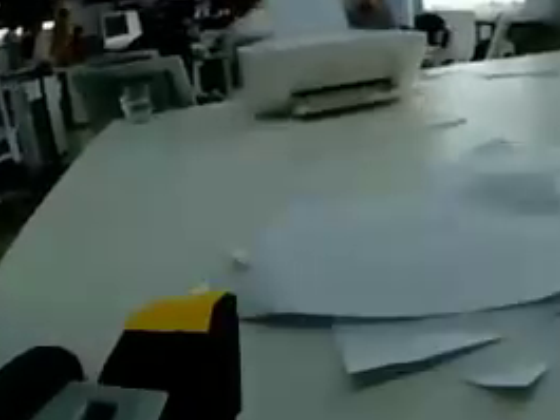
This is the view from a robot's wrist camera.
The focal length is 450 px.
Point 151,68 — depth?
1.181 m
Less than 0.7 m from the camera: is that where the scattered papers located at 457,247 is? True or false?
true
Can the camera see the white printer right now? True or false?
true
